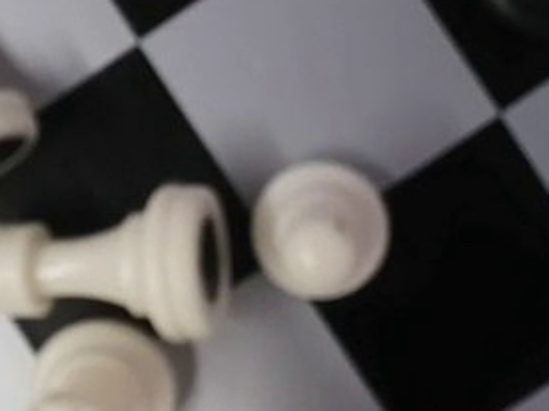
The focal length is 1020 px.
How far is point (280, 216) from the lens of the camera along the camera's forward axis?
119 mm

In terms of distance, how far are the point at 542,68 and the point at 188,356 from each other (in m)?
0.056

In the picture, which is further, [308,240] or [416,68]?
[416,68]

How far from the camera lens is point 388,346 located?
0.411 ft

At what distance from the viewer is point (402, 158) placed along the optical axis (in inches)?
4.82

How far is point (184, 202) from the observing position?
0.111 meters

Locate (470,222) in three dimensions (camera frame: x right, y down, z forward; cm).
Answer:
(2.4, 0.2, 12.3)

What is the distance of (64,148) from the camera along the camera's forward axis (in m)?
0.124

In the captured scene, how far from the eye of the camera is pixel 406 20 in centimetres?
12.1

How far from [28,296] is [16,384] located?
0.017m

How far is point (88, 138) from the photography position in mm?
124

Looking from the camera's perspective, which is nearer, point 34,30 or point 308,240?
point 308,240

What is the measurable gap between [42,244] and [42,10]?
1.14 inches

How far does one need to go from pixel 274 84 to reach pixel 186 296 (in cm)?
2.9

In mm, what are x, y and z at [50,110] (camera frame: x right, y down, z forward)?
(-28, -12, 123)

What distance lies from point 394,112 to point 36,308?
4.8 cm

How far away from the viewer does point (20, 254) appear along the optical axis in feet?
0.378

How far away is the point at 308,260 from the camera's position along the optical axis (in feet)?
0.330

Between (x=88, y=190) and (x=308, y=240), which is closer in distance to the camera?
(x=308, y=240)

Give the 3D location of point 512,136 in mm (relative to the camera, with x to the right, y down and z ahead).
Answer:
(29, -8, 122)

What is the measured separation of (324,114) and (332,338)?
0.027 m
